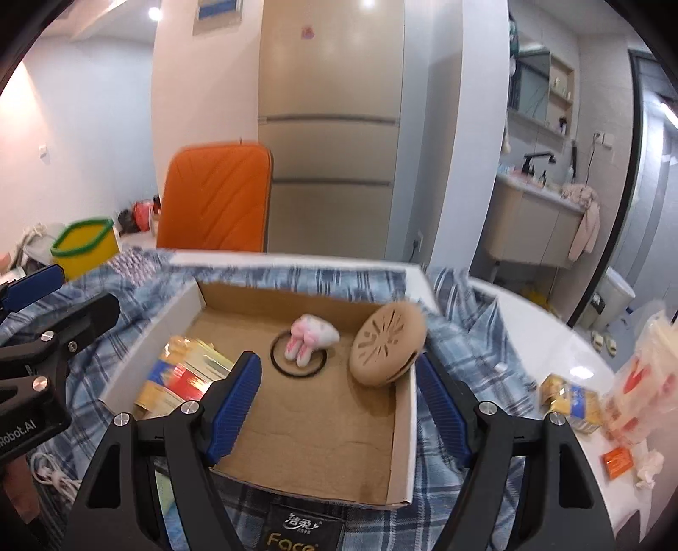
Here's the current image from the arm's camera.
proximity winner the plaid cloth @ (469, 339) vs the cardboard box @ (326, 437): the cardboard box
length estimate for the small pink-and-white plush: 53 mm
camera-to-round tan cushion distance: 207 mm
